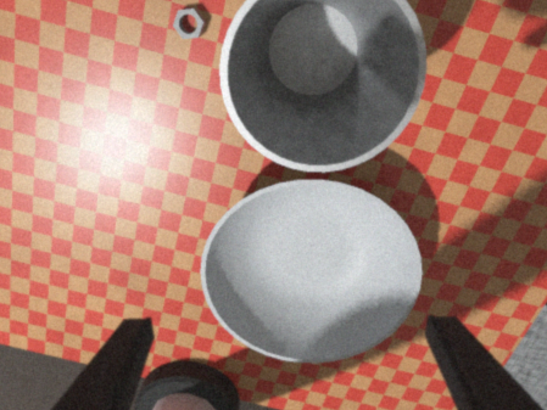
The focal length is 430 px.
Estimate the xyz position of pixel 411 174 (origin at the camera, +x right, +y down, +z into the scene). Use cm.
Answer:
(9.3, -2.1, 29.5)

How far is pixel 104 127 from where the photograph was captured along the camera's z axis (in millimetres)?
289

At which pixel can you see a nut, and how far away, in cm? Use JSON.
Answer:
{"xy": [180, 27], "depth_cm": 25.3}

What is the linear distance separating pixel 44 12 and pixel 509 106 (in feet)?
0.961

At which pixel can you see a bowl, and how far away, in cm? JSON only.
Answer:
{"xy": [311, 270], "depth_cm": 32.7}

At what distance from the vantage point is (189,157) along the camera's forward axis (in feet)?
0.971

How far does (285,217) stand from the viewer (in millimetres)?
308

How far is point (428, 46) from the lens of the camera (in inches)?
10.17

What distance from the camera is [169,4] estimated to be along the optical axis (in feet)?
0.831

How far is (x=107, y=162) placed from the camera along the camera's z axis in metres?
0.300

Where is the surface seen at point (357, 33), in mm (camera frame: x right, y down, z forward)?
(48, -99, 248)

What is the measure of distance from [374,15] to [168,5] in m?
0.126

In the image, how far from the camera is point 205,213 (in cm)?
31.5

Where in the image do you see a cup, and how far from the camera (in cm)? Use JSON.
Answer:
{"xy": [323, 66], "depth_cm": 26.2}

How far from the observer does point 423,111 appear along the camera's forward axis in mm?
275
